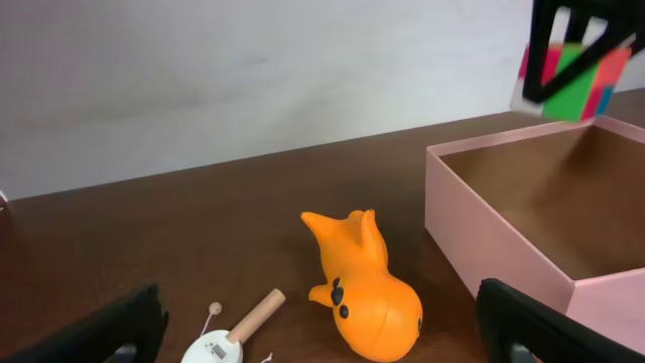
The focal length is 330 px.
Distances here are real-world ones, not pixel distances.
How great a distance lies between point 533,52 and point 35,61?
68.5cm

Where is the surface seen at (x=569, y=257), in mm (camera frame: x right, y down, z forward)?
(231, 71, 305)

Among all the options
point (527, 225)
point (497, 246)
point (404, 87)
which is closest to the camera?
point (497, 246)

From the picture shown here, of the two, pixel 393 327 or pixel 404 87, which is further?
pixel 404 87

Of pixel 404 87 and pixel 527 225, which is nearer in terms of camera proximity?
pixel 527 225

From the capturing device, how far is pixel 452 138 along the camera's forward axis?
56.7 cm

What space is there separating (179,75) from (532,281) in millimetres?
566

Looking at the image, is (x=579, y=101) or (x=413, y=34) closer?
(x=579, y=101)

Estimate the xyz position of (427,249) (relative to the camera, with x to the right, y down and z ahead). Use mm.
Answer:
(109, 71, 346)

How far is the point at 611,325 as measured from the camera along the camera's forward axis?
0.649ft

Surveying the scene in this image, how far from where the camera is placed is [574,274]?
0.947 ft

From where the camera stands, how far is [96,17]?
0.50m

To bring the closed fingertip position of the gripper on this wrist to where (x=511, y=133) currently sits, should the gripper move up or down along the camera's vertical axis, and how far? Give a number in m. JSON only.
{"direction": "up", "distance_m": 0.083}

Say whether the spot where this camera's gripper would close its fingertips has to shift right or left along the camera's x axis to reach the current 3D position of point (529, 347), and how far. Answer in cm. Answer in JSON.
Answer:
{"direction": "right", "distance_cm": 4.7}

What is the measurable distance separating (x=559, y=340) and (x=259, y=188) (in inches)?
18.79

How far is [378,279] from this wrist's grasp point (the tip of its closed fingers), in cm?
15.6

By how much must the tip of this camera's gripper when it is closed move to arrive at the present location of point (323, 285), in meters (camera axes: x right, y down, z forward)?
(0.000, 0.060, 0.202)

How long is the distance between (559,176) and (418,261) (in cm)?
18.3

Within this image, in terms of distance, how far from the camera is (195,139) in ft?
1.97

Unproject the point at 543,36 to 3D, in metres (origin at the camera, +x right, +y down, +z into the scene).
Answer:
(0.146, -0.097, 0.215)

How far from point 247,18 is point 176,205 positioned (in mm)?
318

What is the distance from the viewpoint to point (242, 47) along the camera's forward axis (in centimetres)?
54.2

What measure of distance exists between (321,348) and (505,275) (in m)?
0.15

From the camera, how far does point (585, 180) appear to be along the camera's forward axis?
347mm

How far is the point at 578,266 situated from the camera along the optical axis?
0.29m

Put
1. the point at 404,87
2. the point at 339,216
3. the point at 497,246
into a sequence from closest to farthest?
1. the point at 497,246
2. the point at 339,216
3. the point at 404,87

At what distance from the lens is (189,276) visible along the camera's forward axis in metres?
0.36
